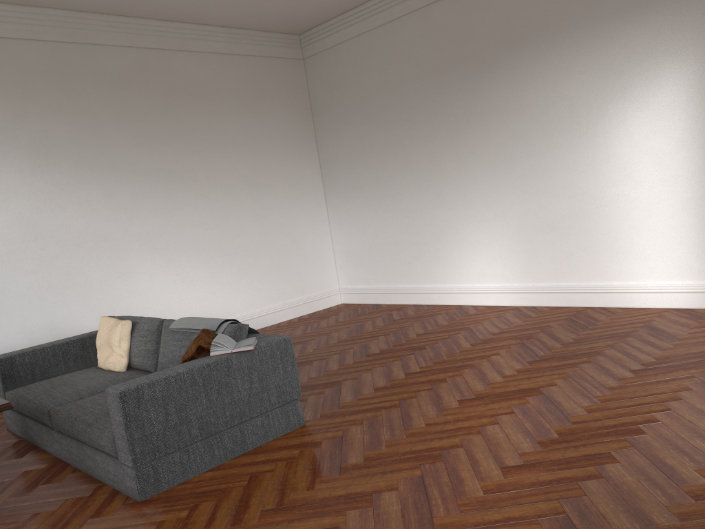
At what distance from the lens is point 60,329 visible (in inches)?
257

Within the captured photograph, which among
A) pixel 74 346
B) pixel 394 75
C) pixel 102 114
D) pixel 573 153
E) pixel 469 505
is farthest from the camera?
pixel 394 75

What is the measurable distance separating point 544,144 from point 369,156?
2.59 m

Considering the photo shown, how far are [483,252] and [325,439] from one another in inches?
161

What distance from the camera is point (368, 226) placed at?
28.4ft

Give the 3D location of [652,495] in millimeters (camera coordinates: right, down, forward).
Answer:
(1324, 961, 2696)

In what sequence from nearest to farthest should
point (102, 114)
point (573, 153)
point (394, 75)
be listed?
point (573, 153) < point (102, 114) < point (394, 75)

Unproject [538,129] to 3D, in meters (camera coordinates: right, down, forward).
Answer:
(2.01, -1.60, 6.58)

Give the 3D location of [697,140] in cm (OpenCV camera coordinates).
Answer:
(313, -125, 553)

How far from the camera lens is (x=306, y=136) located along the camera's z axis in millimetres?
8943

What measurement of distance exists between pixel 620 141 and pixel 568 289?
1633 millimetres

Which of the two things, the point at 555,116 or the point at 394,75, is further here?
the point at 394,75

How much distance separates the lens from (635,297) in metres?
6.18

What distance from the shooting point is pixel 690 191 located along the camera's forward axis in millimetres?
5655

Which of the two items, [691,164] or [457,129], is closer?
[691,164]

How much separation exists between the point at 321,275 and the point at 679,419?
20.2 ft

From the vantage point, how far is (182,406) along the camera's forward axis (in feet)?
11.9

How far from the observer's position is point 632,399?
3.83 m

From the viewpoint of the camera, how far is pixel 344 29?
26.9ft

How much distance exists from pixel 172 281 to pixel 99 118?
2021mm

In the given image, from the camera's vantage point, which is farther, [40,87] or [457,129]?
[457,129]

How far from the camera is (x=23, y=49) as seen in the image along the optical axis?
6311 millimetres

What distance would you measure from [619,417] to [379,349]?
111 inches
